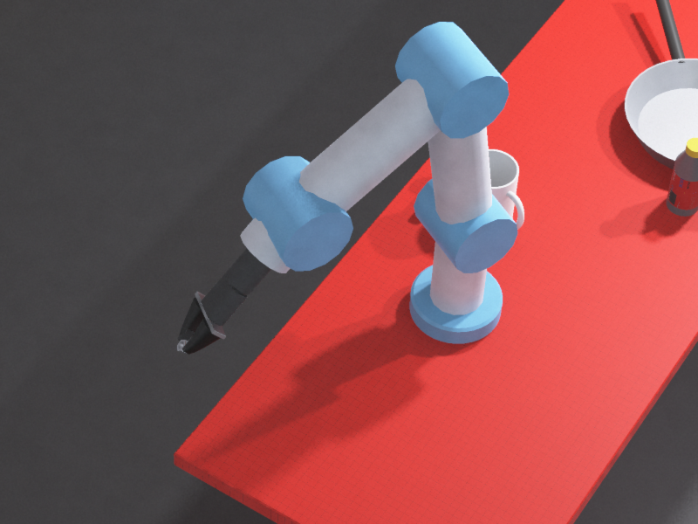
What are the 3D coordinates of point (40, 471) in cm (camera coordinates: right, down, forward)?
(-55.0, 37.2, 359.5)

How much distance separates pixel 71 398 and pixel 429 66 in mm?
1411

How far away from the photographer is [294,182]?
2.575 m

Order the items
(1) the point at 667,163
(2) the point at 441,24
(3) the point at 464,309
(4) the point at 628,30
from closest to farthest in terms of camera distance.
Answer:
1. (2) the point at 441,24
2. (3) the point at 464,309
3. (1) the point at 667,163
4. (4) the point at 628,30

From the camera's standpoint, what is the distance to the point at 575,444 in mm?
2807

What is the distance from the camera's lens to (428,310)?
114.55 inches

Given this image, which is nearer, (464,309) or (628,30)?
(464,309)

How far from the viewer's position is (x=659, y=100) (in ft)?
10.655

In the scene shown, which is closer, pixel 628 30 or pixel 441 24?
pixel 441 24

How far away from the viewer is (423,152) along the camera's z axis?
4135 millimetres

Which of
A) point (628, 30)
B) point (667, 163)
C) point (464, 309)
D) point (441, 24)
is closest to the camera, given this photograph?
point (441, 24)

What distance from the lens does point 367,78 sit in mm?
4270

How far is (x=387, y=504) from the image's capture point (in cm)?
273.3

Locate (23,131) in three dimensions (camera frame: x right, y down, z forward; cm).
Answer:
(-66.6, -26.7, 413.5)

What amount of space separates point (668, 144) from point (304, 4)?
1.417 metres

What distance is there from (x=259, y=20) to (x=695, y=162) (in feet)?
5.183

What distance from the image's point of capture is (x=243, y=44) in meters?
4.323

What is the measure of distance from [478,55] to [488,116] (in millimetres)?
81

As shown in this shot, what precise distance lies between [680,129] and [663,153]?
2.45 inches

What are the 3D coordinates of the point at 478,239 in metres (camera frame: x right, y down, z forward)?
(0.177, -0.030, 2.754)

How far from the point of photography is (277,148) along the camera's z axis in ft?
13.546

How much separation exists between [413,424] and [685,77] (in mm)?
823

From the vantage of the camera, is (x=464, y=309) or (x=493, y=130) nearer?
(x=464, y=309)
